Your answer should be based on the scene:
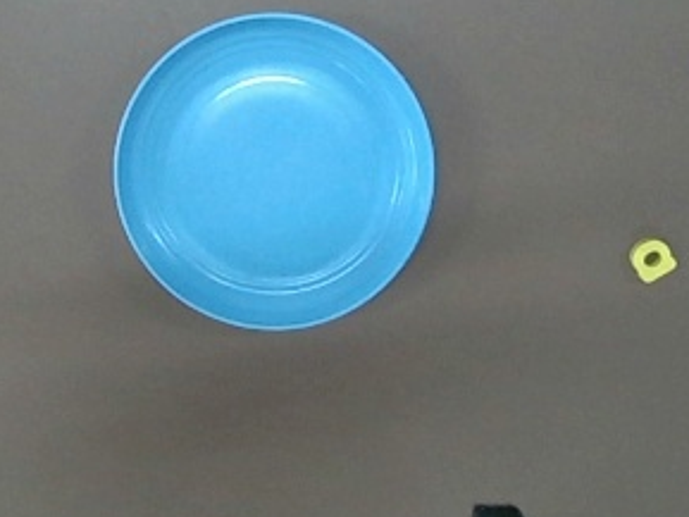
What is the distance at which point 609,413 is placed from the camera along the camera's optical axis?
0.642m

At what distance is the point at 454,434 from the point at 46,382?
274mm

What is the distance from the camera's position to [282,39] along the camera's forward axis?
1.833 feet

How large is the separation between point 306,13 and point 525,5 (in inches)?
5.39

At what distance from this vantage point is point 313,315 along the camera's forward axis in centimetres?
59.1

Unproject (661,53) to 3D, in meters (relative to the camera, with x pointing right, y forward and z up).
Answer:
(0.198, 0.590, 0.130)

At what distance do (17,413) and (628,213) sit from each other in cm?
42.3

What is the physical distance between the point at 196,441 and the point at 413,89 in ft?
0.900

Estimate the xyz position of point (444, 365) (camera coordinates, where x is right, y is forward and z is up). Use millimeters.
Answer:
(64, 627, -70)

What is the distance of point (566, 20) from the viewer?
581mm

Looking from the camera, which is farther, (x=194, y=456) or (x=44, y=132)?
(x=194, y=456)

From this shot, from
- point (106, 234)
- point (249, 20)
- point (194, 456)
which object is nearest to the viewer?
point (249, 20)

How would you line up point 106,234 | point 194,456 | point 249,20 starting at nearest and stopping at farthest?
point 249,20 → point 106,234 → point 194,456

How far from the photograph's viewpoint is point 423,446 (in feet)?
2.095

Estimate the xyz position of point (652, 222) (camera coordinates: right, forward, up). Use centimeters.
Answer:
(19.6, 61.5, 2.4)

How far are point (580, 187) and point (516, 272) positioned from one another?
0.069 m

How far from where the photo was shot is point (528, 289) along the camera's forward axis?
0.619 m

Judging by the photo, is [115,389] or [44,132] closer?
[44,132]

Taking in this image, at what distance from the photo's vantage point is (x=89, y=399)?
61.5cm

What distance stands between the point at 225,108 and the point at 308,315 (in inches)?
5.56

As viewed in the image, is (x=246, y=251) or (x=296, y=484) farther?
(x=296, y=484)

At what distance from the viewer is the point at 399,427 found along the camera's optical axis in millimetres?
634

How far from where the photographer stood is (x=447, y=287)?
615 millimetres
